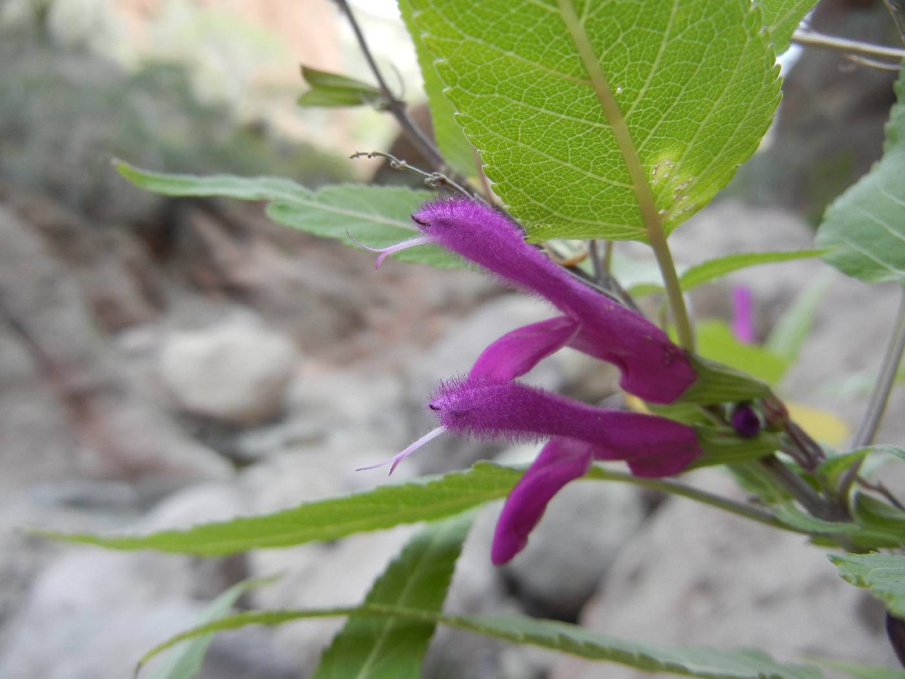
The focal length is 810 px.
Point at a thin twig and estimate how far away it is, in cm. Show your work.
Location: (427, 176)
Edge pixels: (355, 151), (482, 198)
Size in the image = √((482 - 355)² + (198 - 151)²) = 135 px
True size ≈ 1.3 cm
Distance = focal length × true size / size in the image = 810 × 1.3 / 135 = 7.8 cm
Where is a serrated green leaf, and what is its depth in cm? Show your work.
Location: (327, 517)
Edge pixels: (44, 535), (518, 477)
Size in the image = √((518 - 44)² + (535 - 477)²) = 478 px
True size ≈ 6.1 cm
Distance = focal length × true size / size in the image = 810 × 6.1 / 478 = 10.3 cm
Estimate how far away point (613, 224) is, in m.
0.074
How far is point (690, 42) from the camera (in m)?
0.064
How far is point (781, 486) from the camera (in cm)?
9.1
